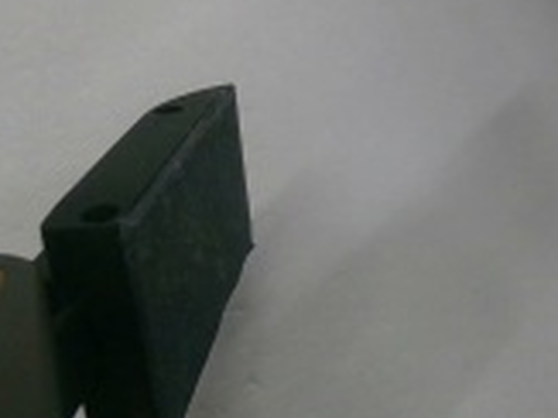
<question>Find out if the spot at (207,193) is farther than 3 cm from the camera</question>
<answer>Yes</answer>
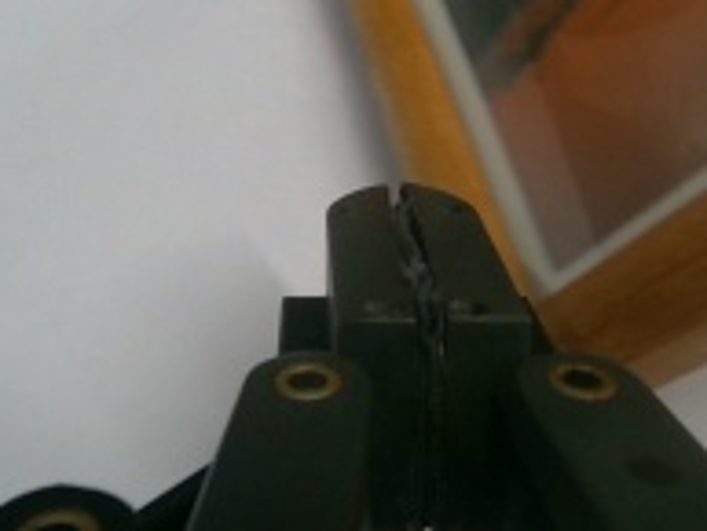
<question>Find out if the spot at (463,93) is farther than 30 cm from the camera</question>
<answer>No</answer>
